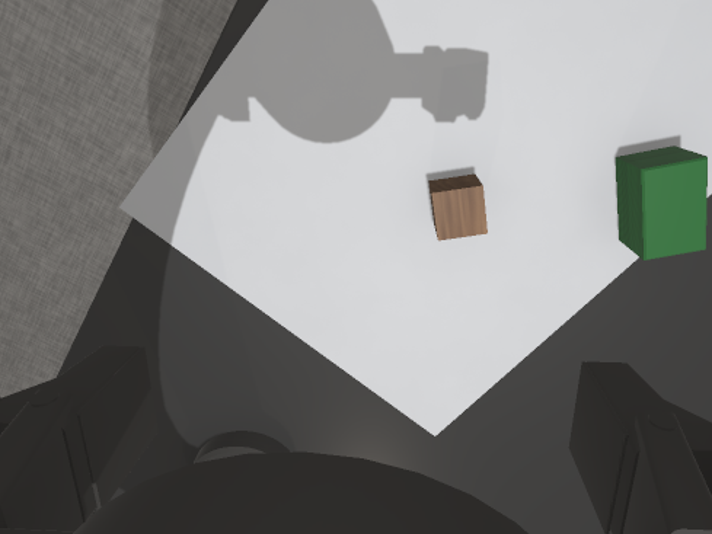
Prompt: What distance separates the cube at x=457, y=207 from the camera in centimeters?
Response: 30.9

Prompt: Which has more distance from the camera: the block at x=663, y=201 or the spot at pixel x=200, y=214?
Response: spot at pixel x=200, y=214

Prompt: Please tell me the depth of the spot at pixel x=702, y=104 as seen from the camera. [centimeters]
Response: 30.3

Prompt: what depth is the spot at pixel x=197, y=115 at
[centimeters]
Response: 32.9

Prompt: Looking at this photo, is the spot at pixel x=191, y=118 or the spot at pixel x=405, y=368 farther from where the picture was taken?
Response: spot at pixel x=405, y=368

